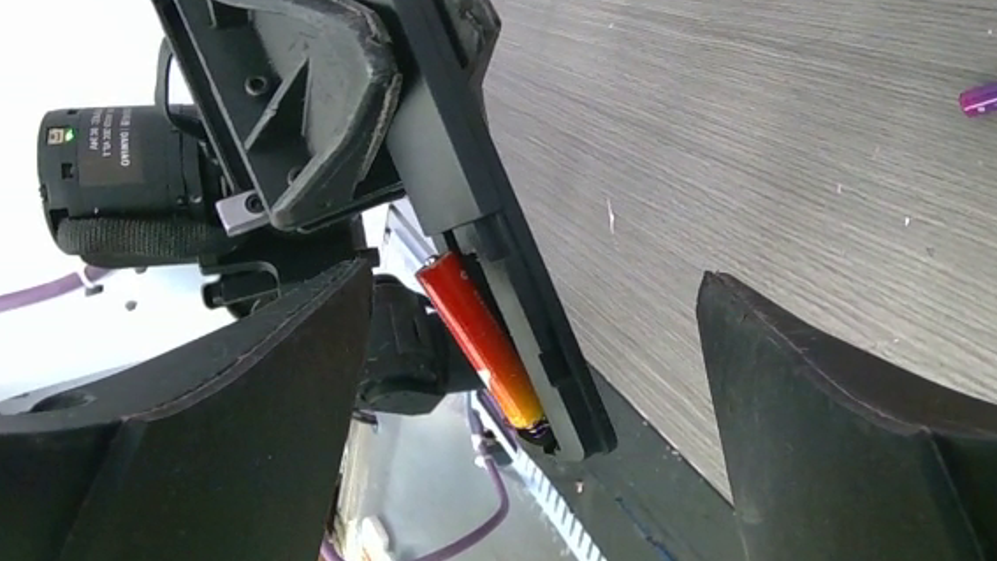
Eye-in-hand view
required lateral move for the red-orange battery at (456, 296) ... left
